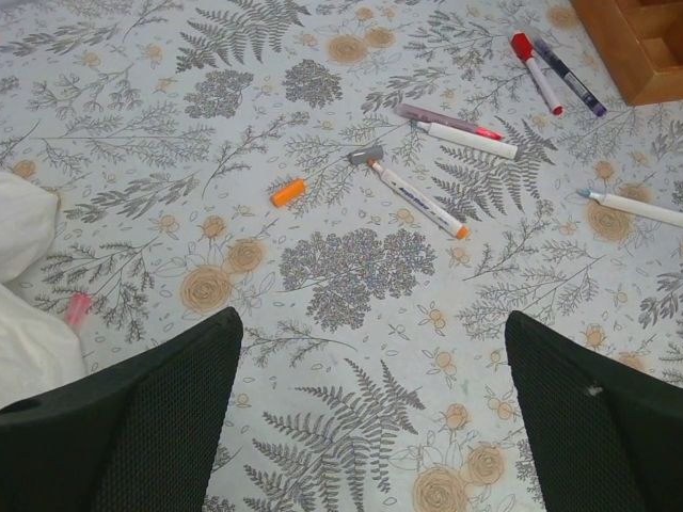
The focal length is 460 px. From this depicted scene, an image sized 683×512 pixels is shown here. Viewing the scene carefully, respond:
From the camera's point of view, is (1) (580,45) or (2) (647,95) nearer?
(2) (647,95)

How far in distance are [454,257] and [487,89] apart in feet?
0.656

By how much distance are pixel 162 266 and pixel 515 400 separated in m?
0.302

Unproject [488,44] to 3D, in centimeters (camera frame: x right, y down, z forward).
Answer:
(16.2, -23.4, 49.4)

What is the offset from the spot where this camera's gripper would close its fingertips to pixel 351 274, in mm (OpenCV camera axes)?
(-2, -5, 236)

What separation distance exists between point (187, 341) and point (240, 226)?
0.291 meters

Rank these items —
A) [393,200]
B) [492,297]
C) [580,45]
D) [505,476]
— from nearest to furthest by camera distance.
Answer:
[505,476], [492,297], [393,200], [580,45]

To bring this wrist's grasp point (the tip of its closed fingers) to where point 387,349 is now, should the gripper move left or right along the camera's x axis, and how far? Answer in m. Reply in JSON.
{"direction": "right", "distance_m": 0.026}

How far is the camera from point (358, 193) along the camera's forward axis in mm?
415

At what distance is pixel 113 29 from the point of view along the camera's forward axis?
0.486 m

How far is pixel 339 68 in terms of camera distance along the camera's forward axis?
47.3 centimetres

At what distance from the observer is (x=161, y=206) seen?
407mm

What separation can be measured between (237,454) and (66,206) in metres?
0.252

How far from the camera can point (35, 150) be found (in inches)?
16.78

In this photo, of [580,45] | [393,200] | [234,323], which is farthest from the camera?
[580,45]

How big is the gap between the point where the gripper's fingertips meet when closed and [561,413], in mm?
64

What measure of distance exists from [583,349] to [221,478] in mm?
293

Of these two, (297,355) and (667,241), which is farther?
(667,241)

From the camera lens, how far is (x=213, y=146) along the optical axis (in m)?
0.432

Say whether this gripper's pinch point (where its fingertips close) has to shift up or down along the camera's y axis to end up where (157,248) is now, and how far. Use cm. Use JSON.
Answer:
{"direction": "up", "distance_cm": 2.7}

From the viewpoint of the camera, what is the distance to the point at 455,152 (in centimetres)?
43.7

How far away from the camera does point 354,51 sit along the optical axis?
484 millimetres

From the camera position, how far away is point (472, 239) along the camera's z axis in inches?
15.73

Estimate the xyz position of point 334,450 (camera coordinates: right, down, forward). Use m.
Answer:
(-0.005, 0.141, 0.332)

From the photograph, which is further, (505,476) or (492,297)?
(492,297)

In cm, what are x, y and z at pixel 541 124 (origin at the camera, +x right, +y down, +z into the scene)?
(20.5, -13.5, 45.2)

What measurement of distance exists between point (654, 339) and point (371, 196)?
27.4cm
